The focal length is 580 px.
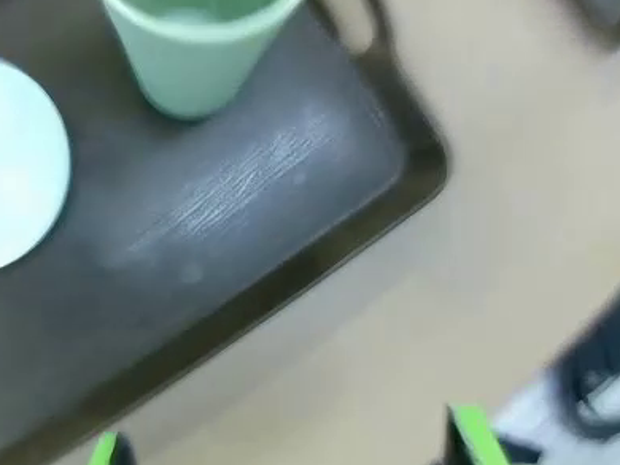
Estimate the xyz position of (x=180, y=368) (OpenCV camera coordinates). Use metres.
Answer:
(-0.078, 0.084, 0.340)

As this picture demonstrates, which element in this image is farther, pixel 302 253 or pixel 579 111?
pixel 579 111

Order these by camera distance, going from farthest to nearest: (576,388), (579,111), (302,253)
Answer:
(576,388) → (579,111) → (302,253)

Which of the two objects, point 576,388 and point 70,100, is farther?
point 576,388

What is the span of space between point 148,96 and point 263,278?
0.432ft

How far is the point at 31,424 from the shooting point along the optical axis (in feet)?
1.00

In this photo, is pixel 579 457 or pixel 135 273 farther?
pixel 579 457

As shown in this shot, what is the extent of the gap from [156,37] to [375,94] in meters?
0.23

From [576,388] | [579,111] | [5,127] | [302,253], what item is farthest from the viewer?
[576,388]

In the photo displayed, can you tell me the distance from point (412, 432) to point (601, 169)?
0.29 meters

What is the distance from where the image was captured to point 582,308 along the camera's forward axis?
46.9 centimetres

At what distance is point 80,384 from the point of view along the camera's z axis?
317mm

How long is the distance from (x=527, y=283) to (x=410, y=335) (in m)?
0.12

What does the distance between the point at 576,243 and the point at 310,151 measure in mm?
259

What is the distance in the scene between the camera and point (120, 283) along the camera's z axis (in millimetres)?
330

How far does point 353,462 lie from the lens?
389 millimetres

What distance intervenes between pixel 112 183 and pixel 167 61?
0.448 feet

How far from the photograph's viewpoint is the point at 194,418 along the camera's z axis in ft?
1.15

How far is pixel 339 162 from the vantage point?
383mm

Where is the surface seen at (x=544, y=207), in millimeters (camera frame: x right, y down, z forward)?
(197, -21, 458)

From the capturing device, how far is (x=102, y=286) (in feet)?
1.07

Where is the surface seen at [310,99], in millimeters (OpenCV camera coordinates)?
(1, -89, 378)

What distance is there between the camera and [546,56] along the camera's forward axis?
1.511 feet
